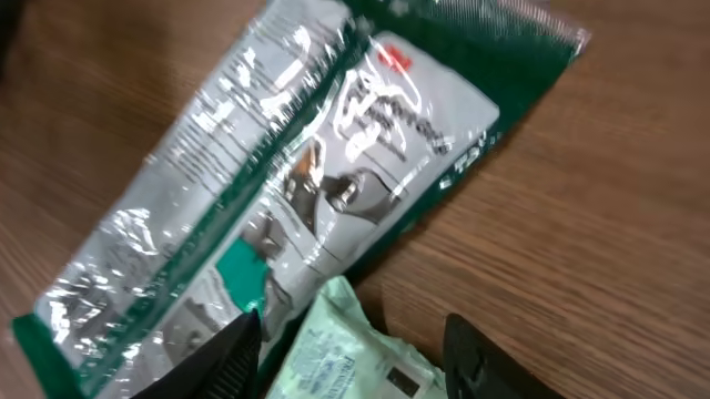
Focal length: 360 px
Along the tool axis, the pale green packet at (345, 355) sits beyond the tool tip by 26 mm.
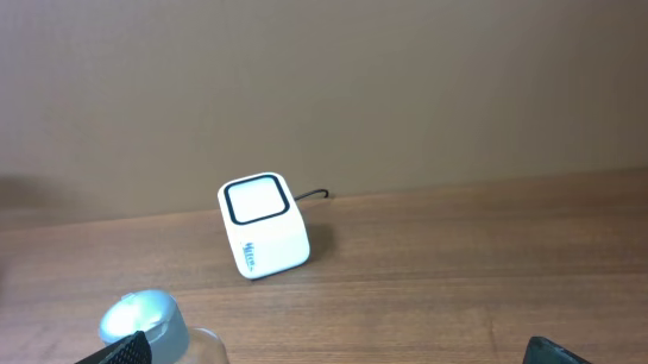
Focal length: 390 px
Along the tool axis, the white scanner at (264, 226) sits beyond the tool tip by 331 mm.
